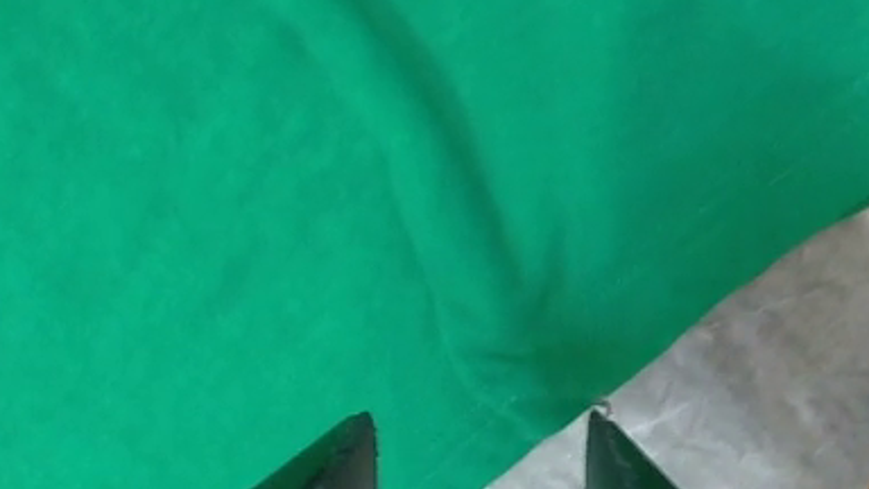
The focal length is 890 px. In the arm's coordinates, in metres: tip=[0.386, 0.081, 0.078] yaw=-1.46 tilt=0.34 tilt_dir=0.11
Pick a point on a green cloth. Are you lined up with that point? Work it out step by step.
Green cloth: at (216, 121)
Going straight down, the gripper lands at: (489, 261)
Offset right in the image ≈ -0.057 m
Offset up in the image ≈ 0.034 m
Image right, in the arm's axes = (cos(yaw), sin(yaw)) = (cos(-1.46), sin(-1.46)) = (0.111, -0.994)
Image up, in the arm's axes = (-sin(yaw), cos(yaw)) = (0.994, 0.111)
Move = offset right · image right + offset up · image up = -0.057 · (0.111, -0.994) + 0.034 · (0.994, 0.111) = (0.027, 0.060) m
Goal = tip + move = (0.386, 0.081) + (0.027, 0.060) = (0.413, 0.141) m
Length of the move = √(0.027² + 0.060²) = 0.066 m
Lined up (within 0.02 m)? 0.066 ≥ 0.02, so no
